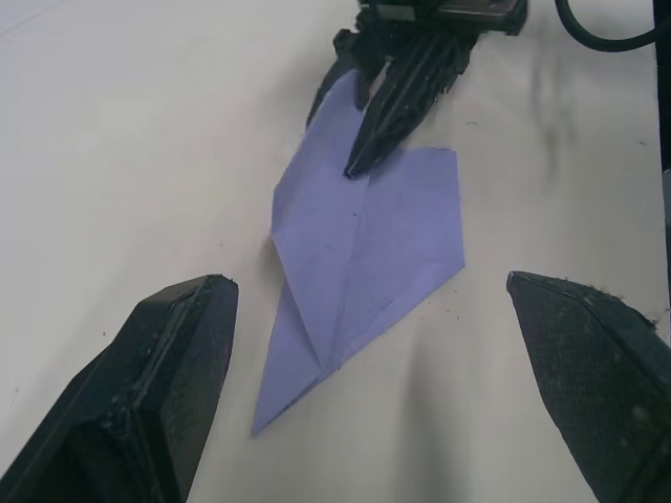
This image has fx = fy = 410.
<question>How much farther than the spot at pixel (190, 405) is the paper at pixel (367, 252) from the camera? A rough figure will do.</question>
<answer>The paper at pixel (367, 252) is farther by 10 centimetres.</answer>
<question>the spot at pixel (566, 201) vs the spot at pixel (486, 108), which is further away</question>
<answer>It would be the spot at pixel (486, 108).</answer>
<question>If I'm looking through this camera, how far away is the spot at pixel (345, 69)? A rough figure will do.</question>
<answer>Around 20 centimetres.</answer>
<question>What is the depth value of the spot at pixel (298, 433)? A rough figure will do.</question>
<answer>It's roughly 14 centimetres from the lens.</answer>
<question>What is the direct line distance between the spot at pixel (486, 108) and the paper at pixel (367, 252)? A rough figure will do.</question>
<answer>Just about 12 centimetres.</answer>
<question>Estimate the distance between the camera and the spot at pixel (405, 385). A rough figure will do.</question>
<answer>14 centimetres or so.</answer>
